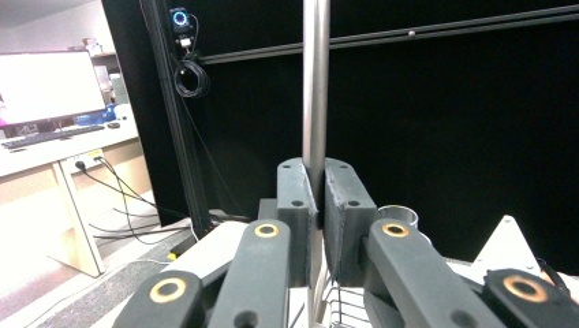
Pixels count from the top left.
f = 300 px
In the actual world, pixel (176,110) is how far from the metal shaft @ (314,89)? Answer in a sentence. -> The direct distance between pixel (176,110) and the metal shaft @ (314,89) works out to 1.49 m.
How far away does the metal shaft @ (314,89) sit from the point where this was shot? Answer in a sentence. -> The distance from the camera to the metal shaft @ (314,89) comes out to 0.09 m.
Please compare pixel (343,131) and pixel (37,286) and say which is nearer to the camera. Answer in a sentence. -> Of pixel (343,131) and pixel (37,286), the one in front from the camera's view is pixel (343,131).
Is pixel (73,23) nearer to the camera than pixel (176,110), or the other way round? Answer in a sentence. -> Between pixel (176,110) and pixel (73,23), the one that comes first in depth is pixel (176,110).
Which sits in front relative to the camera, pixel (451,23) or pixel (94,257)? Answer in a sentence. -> Measured from the camera, the closer of pixel (451,23) and pixel (94,257) is pixel (451,23).
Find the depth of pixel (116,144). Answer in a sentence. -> Along the camera's viewing axis, pixel (116,144) is 1.62 m out.
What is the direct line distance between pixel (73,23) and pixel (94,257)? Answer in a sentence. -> The vector from pixel (73,23) to pixel (94,257) has a length of 5.43 m.
